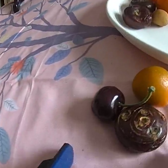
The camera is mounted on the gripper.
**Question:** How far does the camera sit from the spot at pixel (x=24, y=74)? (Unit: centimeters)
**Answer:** about 19.4 centimeters

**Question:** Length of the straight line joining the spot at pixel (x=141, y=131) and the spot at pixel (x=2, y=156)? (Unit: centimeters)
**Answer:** about 13.7 centimeters

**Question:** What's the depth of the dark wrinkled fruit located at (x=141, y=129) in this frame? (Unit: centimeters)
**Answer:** about 9.9 centimeters

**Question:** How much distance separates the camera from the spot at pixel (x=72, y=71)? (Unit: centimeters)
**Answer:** about 17.6 centimeters

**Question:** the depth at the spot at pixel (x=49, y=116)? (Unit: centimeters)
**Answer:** about 14.7 centimeters

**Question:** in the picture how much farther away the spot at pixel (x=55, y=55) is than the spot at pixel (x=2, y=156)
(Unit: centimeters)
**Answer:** about 6.9 centimeters

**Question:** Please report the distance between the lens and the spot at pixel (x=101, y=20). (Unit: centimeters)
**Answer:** about 23.0 centimeters

